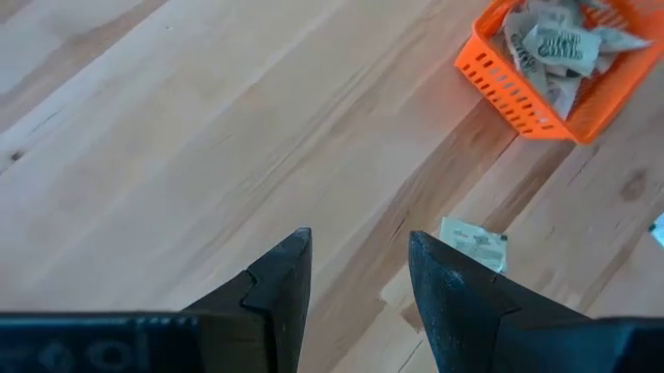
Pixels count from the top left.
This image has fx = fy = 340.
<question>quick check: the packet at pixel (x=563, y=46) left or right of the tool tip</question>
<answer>right</answer>
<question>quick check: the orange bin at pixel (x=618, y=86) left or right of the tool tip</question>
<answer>right</answer>
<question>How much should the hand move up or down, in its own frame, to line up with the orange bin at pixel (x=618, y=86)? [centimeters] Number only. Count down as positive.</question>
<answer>-4.4</answer>
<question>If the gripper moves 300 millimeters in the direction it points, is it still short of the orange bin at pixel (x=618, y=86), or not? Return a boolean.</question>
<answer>False</answer>
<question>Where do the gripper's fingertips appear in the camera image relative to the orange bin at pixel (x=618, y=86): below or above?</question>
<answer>Below</answer>
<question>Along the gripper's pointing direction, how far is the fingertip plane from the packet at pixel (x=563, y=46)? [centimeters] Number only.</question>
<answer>17.0</answer>
